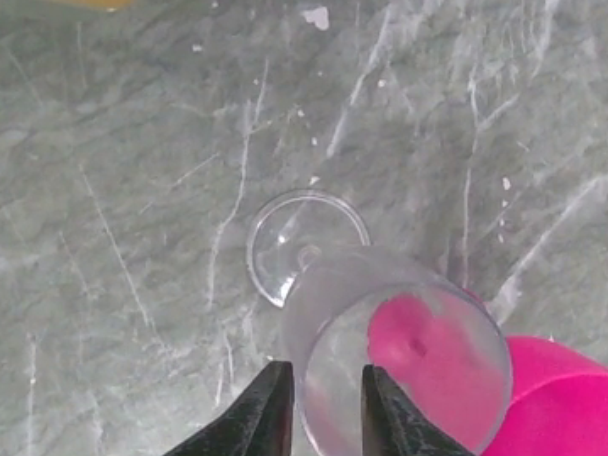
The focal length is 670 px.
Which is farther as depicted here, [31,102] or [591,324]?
[591,324]

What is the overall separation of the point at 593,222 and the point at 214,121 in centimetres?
22.1

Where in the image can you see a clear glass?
[334, 314]

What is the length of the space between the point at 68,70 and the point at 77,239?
0.274 ft

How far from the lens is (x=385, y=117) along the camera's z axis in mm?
358

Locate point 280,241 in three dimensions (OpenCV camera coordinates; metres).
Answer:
(-0.012, 0.008, 0.359)

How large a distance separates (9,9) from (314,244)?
7.37 inches

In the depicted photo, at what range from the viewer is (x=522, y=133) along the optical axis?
36.8 cm

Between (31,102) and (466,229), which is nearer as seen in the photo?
(31,102)

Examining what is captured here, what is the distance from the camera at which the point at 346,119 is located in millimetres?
356

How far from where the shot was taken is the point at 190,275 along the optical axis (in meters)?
0.356

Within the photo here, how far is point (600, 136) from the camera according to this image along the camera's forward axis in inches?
14.69

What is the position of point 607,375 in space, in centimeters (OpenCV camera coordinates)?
(9.9, 4.8, 20.9)

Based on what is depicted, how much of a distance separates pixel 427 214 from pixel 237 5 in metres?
0.146

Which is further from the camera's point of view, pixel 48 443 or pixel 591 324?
pixel 591 324

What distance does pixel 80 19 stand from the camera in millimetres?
336

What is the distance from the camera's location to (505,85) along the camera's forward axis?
0.364 m

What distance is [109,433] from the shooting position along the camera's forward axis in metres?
0.360
